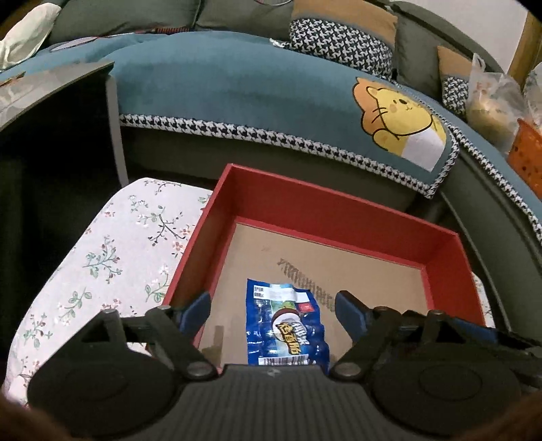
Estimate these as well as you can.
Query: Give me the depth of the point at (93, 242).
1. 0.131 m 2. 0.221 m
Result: 2. 0.221 m
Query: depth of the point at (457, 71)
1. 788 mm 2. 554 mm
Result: 2. 554 mm
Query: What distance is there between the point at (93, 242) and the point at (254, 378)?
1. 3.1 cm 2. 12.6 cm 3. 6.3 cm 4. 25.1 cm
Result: 4. 25.1 cm
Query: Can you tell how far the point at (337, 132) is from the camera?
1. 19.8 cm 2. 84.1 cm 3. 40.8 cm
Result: 3. 40.8 cm
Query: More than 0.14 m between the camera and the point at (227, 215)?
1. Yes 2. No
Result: 1. Yes
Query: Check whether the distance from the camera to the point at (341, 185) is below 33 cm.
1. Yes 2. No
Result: 2. No
